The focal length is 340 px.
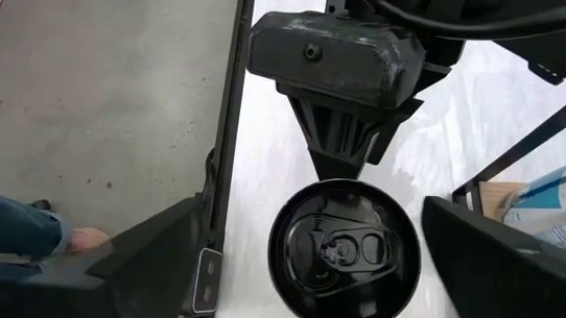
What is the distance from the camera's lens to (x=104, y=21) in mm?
1428

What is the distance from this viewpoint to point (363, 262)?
12.5cm

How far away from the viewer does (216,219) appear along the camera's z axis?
0.960 feet

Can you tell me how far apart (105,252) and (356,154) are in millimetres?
120

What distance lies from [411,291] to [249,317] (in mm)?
180

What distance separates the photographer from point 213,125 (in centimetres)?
118.6

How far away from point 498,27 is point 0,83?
5.804ft

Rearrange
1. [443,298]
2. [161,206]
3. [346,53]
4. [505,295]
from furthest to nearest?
[161,206], [443,298], [346,53], [505,295]

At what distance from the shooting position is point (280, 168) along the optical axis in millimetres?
304

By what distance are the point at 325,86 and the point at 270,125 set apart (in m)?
0.21

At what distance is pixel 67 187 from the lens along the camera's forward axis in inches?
45.61

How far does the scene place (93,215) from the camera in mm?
1110

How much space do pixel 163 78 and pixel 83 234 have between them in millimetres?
617

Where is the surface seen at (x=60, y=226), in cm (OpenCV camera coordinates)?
(-65.9, 20.1, 98.5)

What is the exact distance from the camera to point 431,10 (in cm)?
13.6

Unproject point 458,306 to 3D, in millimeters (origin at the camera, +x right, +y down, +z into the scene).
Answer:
(47, 39, 89)

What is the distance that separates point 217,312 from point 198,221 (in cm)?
19.9

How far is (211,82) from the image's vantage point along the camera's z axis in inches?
49.39

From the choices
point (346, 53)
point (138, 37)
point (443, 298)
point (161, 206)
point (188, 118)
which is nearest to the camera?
point (346, 53)

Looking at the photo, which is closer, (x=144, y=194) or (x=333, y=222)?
(x=333, y=222)

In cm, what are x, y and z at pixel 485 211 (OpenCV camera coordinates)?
(13.8, 3.6, 23.0)

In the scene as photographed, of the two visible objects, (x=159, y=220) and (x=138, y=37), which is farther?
(x=138, y=37)

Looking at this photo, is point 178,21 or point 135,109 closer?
point 135,109
